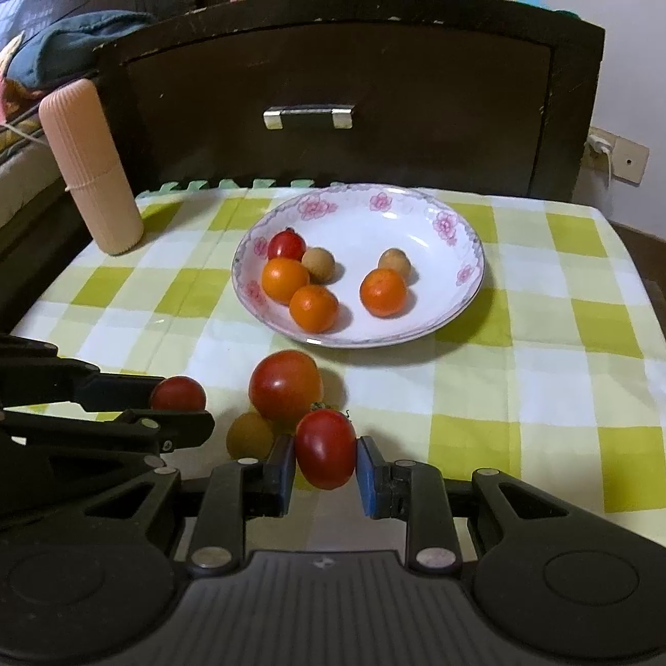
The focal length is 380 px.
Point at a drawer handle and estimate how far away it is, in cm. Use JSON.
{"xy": [307, 114], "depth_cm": 32.1}
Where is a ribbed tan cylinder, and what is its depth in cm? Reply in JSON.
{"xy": [73, 119], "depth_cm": 23.0}
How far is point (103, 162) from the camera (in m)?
0.280
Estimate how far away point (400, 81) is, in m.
0.283
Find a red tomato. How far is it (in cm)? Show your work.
Position in the image: (326, 438)
Edge pixels: (325, 408), (325, 489)
Apparent span = 489 − 408 = 81 px
Real span ≈ 3.1 cm
Distance = focal length × real span / apparent span = 380 × 3.1 / 81 = 14.5 cm
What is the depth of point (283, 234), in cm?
28.5
